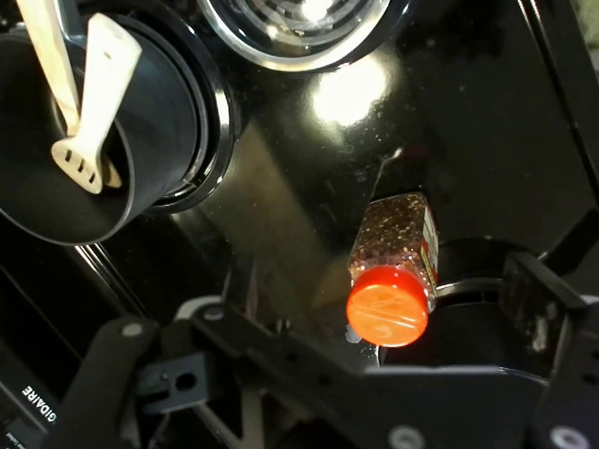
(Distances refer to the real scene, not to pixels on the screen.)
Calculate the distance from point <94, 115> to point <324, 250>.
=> 25.7 cm.
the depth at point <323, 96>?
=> 41.1 cm.
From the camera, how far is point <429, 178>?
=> 41.7 cm.
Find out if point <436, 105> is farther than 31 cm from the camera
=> Yes.
